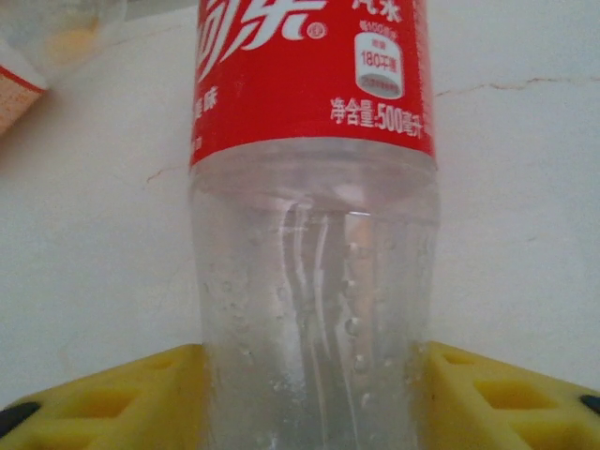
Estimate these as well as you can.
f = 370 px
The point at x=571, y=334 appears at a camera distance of 11 centimetres.
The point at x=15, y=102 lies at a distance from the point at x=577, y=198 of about 18 centimetres.
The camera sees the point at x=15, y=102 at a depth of 12 centimetres.
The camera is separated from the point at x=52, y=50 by 15 centimetres.
